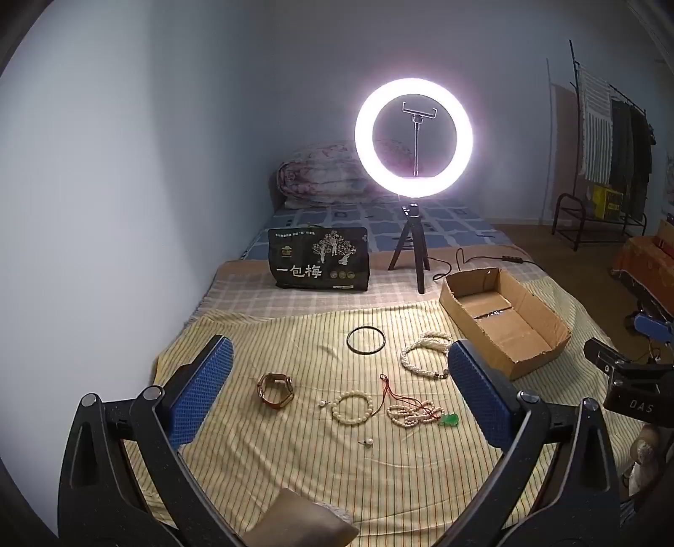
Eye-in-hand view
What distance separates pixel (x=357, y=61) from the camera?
around 130 cm

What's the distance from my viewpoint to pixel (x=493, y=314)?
around 47 cm

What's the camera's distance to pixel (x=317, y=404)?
around 35 cm

